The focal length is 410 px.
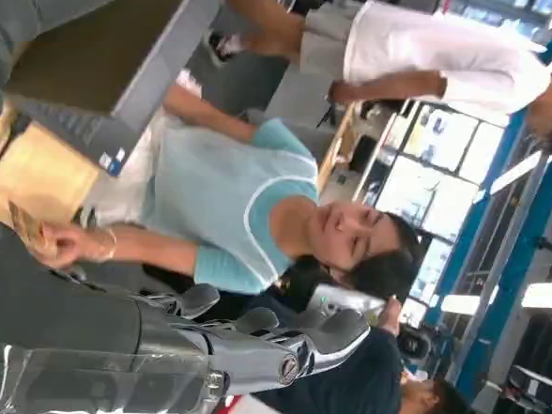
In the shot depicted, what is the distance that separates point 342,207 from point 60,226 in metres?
0.523

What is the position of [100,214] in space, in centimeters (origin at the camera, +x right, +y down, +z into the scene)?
(-40.5, 1.7, 92.8)

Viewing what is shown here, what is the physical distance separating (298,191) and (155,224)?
14.49 inches

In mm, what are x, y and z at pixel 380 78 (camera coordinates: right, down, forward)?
(416, -513, 1626)

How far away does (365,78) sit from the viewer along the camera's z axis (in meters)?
1.652

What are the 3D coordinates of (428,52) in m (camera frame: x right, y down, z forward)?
(0.576, -0.586, 1.543)

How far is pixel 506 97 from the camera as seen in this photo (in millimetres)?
1455

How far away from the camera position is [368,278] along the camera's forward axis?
0.822 meters

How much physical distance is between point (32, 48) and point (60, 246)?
0.966 feet

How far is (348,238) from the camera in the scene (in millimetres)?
821

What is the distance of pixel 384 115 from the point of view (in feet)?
10.191

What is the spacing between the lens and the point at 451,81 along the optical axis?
4.868ft

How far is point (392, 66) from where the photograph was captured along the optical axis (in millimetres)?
1597

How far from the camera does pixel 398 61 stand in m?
1.584

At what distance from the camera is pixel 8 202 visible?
1.630ft
